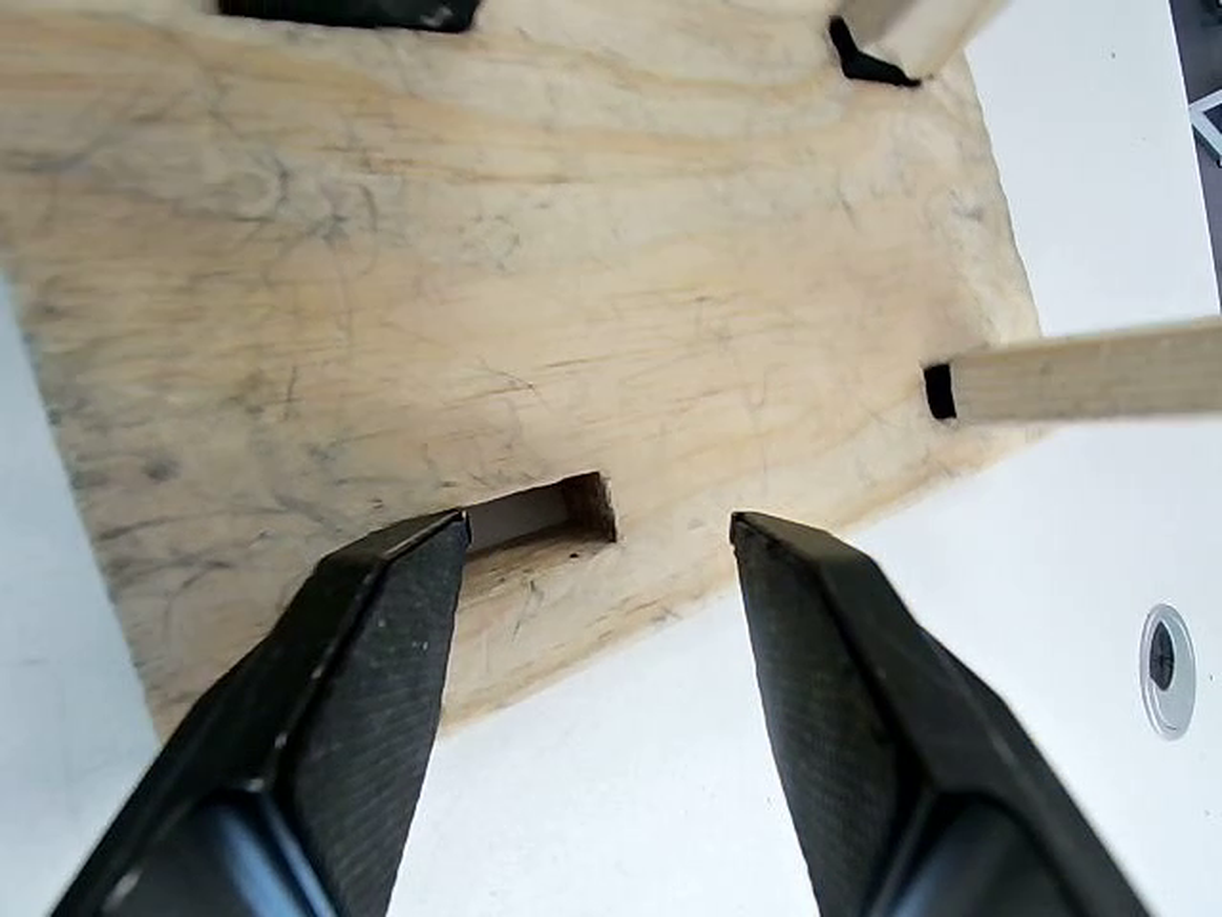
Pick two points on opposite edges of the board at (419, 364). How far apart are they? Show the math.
Physical size ≈ 17.9 cm
Edges: (37, 364), (923, 364)
Size in the image = 923 - 37 = 886 px
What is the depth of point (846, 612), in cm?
6.4
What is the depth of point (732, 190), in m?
0.135
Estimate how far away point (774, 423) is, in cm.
13.4
